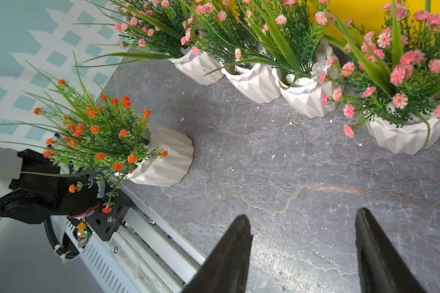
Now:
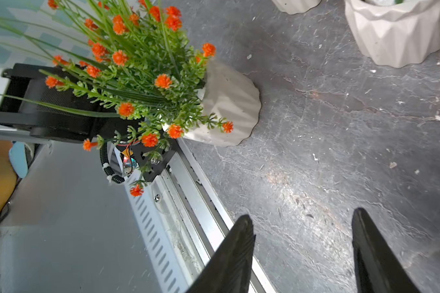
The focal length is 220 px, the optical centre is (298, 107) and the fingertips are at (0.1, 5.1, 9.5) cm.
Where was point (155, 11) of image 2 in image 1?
[115, 101]
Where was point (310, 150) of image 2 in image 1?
[228, 165]
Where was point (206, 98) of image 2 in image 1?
[150, 147]
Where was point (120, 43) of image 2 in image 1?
[92, 123]
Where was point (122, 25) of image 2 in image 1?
[94, 112]
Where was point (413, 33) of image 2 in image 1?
[260, 83]
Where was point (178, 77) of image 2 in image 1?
[131, 132]
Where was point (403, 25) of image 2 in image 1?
[253, 81]
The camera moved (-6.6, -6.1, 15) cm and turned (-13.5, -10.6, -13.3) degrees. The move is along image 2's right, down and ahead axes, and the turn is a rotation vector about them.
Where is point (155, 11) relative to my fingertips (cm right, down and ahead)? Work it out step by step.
Match in image 1: (115, 101)
Lens distortion: small
Corrected for the turn = (115, 101) rotated by (13.5, 10.6, 13.3) degrees = (179, 17)
Parallax in x = 179 - 155 = 24 px
Pixels from centre = 179 - 298 = -119 px
Depth = (focal length × move right - pixels from centre × move ahead) / parallax = (220 × (-6.6) - (-119) × 15) / 24 = (-1452 - (-1785)) / 24 = 333 / 24 = 13.9 cm
Right of the camera ≈ -9.0 cm
Down from the camera ≈ -5.6 cm
Offset = (right, down, depth) - fingertips = (-9.0, -5.6, 13.9) - (0.1, 5.1, 9.5) = (-9.1, -10.7, 4.4) cm
Would closing now pinch that exact spot? no
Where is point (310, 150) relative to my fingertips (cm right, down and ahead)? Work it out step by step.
Match in image 1: (228, 165)
Lens distortion: small
Corrected for the turn = (228, 165) rotated by (13.5, 10.6, 13.3) degrees = (267, 99)
Parallax in y = 99 - 150 = -51 px
Pixels from centre = 99 - 107 = -8 px
Depth = (focal length × move down - pixels from centre × move ahead) / parallax = (220 × (-6.1) - (-8) × 15) / (-51) = (-1342 - (-120)) / (-51) = -1222 / (-51) = 24.0 cm
Right of the camera ≈ 1.4 cm
Down from the camera ≈ 4.4 cm
Offset = (right, down, depth) - fingertips = (1.4, 4.4, 24.0) - (0.1, 5.1, 9.5) = (1.3, -0.7, 14.5) cm
Would closing now pinch that exact spot? no
